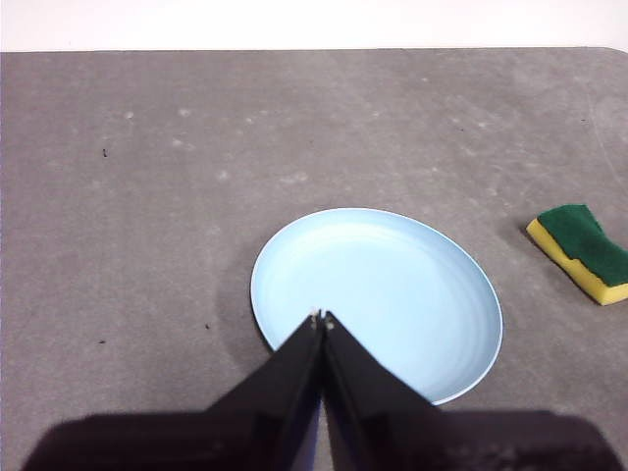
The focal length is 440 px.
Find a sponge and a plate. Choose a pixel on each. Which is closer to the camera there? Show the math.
Sponge: pixel (567, 233), depth ≈ 44.0 cm
Plate: pixel (410, 294), depth ≈ 38.8 cm
Comparison: 38.8 < 44.0
Answer: plate
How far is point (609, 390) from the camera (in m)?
0.350
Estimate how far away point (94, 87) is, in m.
0.595
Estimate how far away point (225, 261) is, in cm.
39.7
